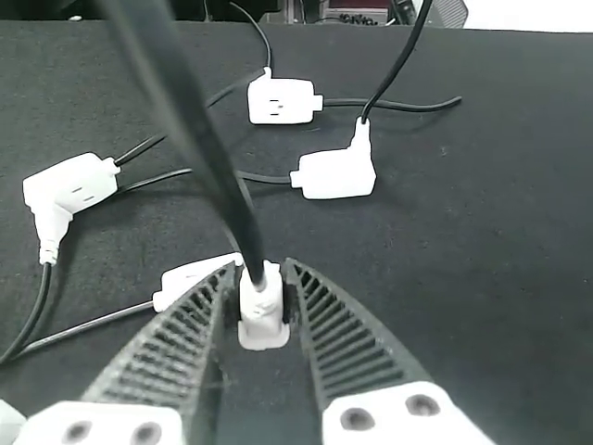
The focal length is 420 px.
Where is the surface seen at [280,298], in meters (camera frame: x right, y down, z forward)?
(-0.003, 0.024, 0.123)

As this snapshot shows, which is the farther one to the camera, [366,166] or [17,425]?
[366,166]

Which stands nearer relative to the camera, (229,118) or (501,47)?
(229,118)

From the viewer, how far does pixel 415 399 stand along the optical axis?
8.0 cm

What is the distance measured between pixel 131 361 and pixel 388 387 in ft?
0.17

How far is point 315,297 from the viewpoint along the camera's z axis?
11.3cm

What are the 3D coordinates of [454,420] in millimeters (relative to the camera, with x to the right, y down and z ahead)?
(29, 36, 74)

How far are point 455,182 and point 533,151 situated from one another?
0.237 feet

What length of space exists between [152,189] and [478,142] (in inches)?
9.67

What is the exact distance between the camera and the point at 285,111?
32.0 centimetres

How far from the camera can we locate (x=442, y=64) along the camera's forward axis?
37.6cm

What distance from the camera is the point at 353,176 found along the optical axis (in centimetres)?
28.1

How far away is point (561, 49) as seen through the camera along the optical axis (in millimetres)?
393

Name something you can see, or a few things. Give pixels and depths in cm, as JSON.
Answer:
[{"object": "matte black cloth", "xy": [482, 277], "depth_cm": 26.2}, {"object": "slotted socket", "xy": [278, 101], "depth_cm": 31.5}, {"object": "small white held plug", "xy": [261, 320], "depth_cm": 12.2}]

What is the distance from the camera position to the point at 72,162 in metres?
0.27

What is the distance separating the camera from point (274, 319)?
0.405 feet

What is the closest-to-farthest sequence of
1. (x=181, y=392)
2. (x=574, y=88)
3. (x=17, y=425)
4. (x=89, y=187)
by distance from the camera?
(x=181, y=392), (x=17, y=425), (x=89, y=187), (x=574, y=88)

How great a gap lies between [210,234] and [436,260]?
146 mm
